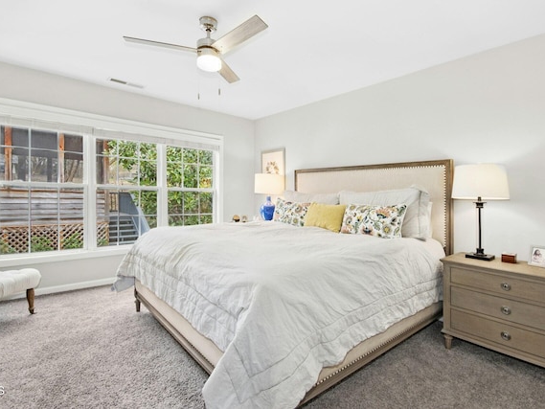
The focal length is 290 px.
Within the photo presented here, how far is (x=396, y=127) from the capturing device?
3293mm

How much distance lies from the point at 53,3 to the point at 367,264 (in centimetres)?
293

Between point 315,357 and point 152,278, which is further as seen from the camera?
point 152,278

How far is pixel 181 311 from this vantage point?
6.30 ft

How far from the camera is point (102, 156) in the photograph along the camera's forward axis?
13.0ft

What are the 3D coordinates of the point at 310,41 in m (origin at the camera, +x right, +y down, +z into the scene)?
(0.34, -1.45, 2.59)

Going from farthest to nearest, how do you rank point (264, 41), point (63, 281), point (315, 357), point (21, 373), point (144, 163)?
point (144, 163) → point (63, 281) → point (264, 41) → point (21, 373) → point (315, 357)

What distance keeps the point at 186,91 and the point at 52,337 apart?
308 cm

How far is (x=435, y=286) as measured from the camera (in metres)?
2.41

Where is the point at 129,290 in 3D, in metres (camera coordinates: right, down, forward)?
(-1.78, 1.08, 3.69)

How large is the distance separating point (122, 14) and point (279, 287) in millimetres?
2390

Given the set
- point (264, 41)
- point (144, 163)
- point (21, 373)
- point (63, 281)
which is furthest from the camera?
point (144, 163)

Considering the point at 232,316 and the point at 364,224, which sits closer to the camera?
the point at 232,316

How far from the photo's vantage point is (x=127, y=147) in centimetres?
416

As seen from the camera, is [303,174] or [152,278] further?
[303,174]

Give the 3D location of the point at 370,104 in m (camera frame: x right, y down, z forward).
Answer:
(1.20, -1.22, 3.54)

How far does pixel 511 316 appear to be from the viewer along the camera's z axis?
1970 mm

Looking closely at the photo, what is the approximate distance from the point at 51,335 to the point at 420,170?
3731mm

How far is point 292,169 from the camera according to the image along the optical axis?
4.62 metres

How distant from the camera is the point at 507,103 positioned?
8.20ft

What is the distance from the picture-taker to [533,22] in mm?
2191

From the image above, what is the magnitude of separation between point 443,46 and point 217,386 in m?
3.13

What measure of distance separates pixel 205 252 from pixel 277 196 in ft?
10.1
